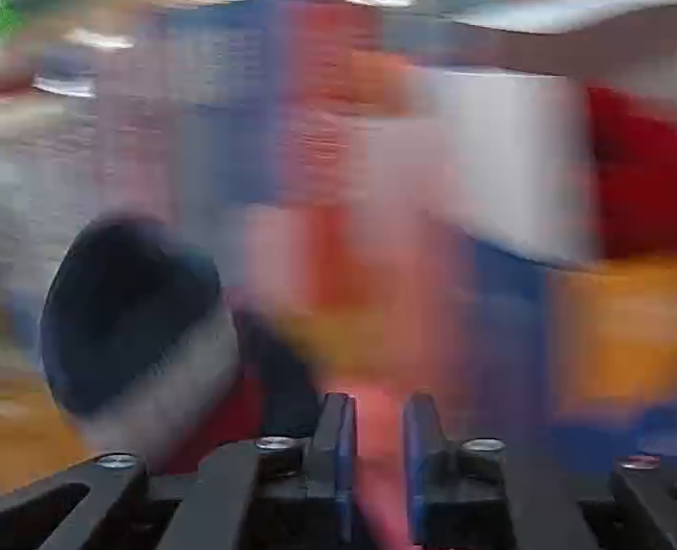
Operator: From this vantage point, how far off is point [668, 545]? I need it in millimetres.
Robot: 66 mm or so.
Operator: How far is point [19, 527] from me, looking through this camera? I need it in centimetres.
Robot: About 7.5 cm.
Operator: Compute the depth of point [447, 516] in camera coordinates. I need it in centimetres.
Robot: Roughly 9.0 cm from the viewpoint.
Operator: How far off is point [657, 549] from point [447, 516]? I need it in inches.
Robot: Approximately 1.2 in.
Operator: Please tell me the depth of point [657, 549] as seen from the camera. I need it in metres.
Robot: It's roughly 0.069 m from the lens.
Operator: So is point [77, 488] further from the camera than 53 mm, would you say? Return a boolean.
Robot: True
